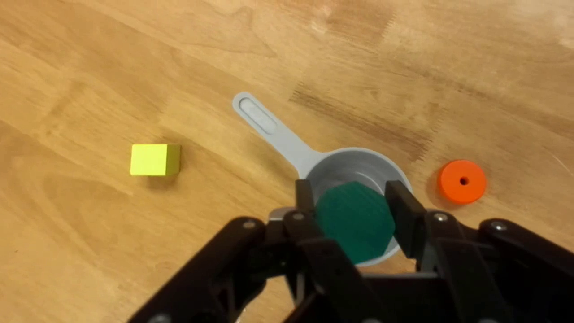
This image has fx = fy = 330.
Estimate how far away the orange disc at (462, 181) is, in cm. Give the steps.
Actual size ~ 3.6 cm
Opposite edges: (462, 159), (462, 203)
Size in pixels = 203 - 159 = 44 px
Depth = focal length * actual size / size in pixels = 330 * 3.6 / 44 = 27.0 cm
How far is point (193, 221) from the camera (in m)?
0.313
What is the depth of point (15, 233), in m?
0.334
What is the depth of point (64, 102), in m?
0.347
